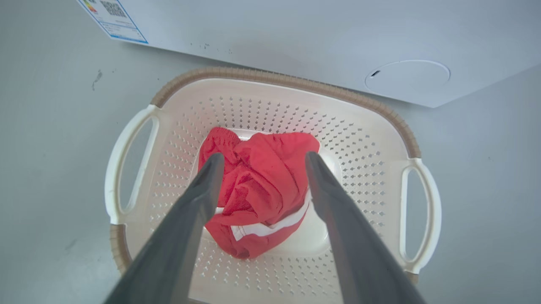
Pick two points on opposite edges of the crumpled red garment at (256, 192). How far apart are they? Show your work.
True size ≈ 17.8 cm
Edges: (252, 257), (260, 132)
Apparent size = √((260 - 252)² + (257 - 132)²) = 125 px
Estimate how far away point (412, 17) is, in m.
0.21
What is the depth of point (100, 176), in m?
0.34
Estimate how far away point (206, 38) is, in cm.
31.1
